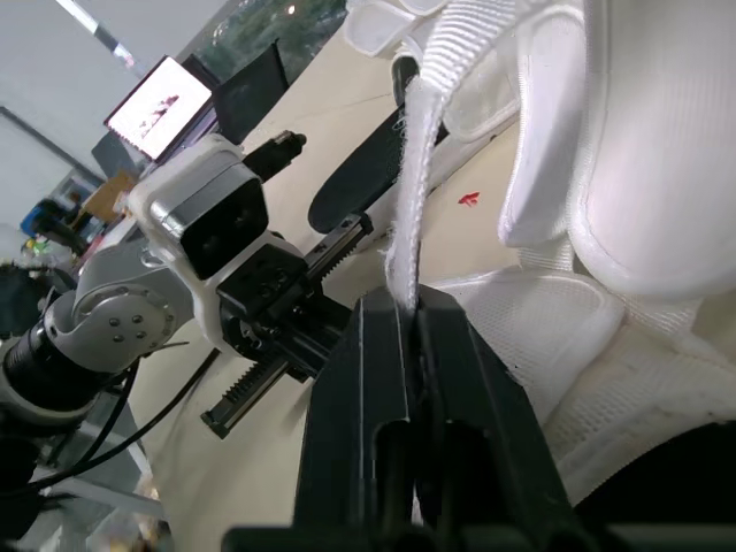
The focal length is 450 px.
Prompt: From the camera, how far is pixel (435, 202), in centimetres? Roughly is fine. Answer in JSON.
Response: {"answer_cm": 27}

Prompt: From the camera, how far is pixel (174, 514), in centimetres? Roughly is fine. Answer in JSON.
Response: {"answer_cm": 27}

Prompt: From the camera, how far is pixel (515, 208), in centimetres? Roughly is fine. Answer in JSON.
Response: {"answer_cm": 14}

